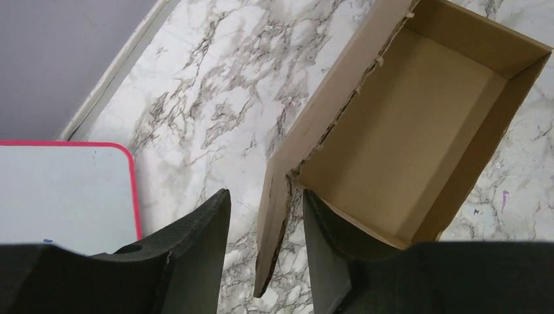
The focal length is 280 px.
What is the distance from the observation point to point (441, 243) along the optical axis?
0.04 meters

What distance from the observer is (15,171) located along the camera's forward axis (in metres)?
0.28

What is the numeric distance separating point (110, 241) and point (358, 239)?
1.100 ft

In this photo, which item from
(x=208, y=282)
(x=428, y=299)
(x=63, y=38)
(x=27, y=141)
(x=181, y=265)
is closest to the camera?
(x=428, y=299)

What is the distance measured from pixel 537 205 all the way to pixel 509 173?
45 mm

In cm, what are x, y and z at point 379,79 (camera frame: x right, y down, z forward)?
(12.9, -10.5, 36.5)

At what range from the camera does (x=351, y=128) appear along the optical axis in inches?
14.18

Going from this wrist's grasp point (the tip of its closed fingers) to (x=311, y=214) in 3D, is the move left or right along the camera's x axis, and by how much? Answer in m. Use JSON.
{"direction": "right", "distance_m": 0.020}

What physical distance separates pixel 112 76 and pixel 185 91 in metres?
0.12

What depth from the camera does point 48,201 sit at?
0.30m

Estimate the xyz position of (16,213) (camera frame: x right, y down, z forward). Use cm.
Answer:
(-26.0, 5.3, 27.7)

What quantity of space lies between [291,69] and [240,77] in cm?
7.1

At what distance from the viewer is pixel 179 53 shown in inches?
16.12

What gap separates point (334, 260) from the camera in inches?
2.79

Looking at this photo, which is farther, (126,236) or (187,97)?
(187,97)

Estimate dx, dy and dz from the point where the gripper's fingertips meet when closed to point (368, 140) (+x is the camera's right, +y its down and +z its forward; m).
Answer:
(0.119, -0.044, 0.206)

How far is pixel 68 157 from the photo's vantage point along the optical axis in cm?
31.8

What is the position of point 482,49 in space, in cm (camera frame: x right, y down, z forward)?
(24.0, -13.1, 33.1)

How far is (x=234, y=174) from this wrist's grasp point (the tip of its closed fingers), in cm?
22.8

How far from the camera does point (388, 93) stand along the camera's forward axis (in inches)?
14.22

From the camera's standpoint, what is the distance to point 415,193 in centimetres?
33.9

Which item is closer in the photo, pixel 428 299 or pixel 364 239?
pixel 428 299

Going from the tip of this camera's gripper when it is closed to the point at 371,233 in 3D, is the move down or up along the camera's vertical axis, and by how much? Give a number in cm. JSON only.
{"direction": "down", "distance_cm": 6.7}

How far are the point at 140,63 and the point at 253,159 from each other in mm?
228

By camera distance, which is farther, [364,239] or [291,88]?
[291,88]

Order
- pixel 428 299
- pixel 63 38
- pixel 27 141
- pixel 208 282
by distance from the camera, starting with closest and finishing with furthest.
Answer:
pixel 428 299 → pixel 208 282 → pixel 27 141 → pixel 63 38

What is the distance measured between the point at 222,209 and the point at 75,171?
28.2 centimetres
